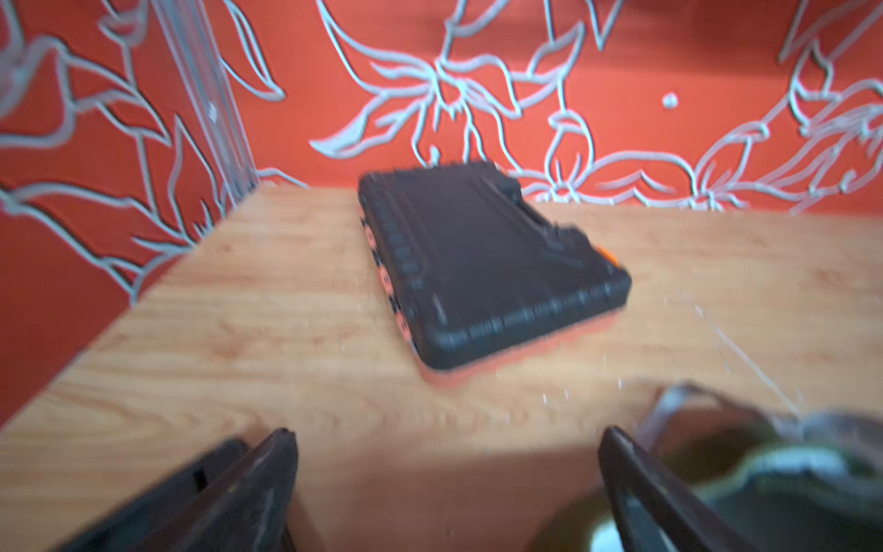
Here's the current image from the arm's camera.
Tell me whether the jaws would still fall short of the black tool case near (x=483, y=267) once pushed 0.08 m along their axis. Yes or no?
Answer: Yes
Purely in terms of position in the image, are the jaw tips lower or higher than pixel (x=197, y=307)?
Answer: Lower
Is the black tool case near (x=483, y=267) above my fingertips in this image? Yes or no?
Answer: Yes
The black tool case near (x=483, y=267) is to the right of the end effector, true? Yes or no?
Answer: Yes
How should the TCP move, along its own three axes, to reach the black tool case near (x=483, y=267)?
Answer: 0.030 m to the right, 0.026 m down, 0.163 m forward
